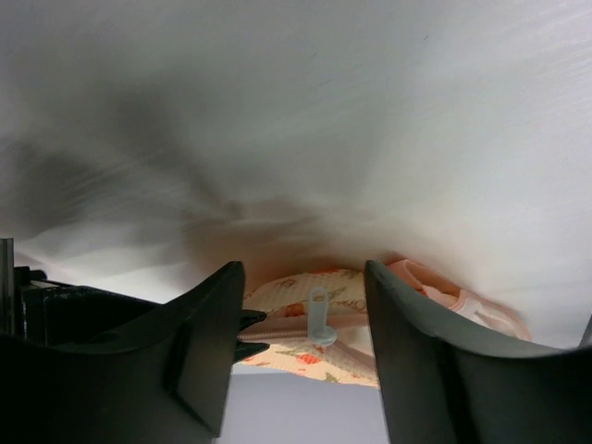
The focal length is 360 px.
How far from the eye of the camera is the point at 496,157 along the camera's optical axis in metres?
0.12

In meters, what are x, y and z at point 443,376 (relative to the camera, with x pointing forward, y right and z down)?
(0.065, 0.026, 0.028)

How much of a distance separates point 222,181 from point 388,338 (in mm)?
82

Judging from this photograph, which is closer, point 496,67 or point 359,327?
point 496,67

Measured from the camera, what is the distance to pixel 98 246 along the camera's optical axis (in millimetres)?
199

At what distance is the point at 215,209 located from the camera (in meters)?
0.16

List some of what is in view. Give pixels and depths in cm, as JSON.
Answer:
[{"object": "bra", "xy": [458, 301], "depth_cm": 21.6}]

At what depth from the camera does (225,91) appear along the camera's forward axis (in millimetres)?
100

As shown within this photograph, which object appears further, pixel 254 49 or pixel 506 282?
pixel 506 282

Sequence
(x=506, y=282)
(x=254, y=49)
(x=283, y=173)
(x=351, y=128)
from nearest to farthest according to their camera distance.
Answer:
(x=254, y=49)
(x=351, y=128)
(x=283, y=173)
(x=506, y=282)

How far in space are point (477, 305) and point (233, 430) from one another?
30.16 inches

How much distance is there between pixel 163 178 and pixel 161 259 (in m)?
0.09

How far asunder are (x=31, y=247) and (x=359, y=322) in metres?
0.19

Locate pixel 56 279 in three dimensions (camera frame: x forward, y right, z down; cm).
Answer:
(25.3, -17.3, 4.0)

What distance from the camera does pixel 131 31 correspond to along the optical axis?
0.09 meters

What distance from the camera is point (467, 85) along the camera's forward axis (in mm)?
96

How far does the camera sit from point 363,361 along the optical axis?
155mm

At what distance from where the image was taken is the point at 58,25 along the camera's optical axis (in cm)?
8.4
